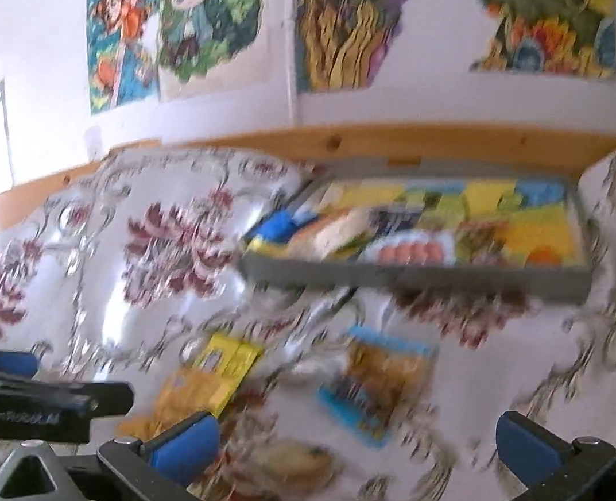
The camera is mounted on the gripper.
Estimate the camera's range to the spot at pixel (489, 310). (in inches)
13.2 in
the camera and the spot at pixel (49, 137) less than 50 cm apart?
No
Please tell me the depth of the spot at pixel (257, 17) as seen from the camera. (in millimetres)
706 mm
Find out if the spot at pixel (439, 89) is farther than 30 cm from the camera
Yes
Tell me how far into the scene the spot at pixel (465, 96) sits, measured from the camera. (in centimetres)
61.9 cm
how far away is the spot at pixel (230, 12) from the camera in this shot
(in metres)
0.723 m
